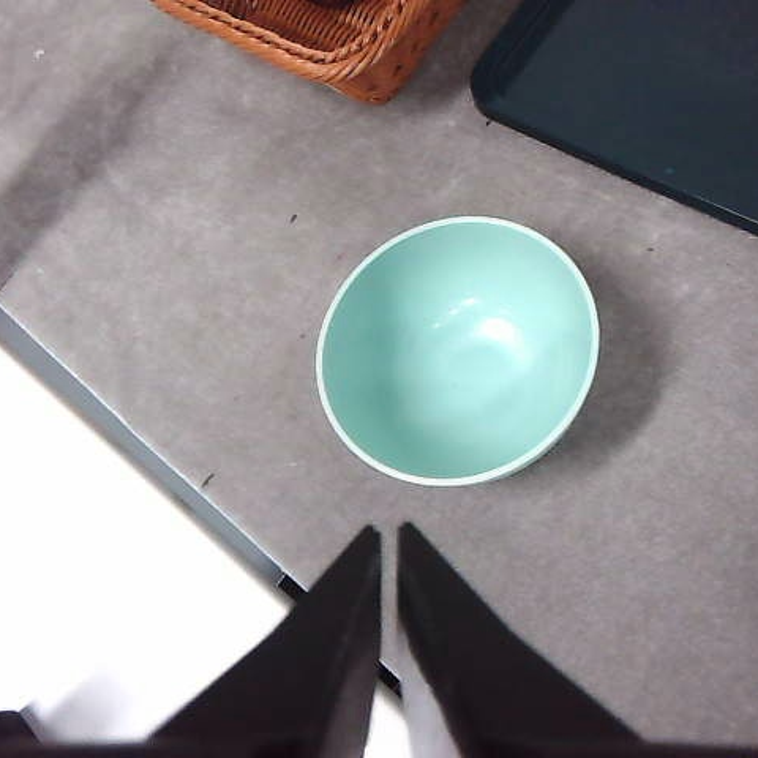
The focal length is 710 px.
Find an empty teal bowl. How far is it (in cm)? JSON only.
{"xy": [458, 349], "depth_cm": 34.4}
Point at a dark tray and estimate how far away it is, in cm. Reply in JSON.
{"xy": [720, 109], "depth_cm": 34.6}
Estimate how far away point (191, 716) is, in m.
0.070
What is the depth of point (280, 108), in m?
0.447
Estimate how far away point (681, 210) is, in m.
0.339
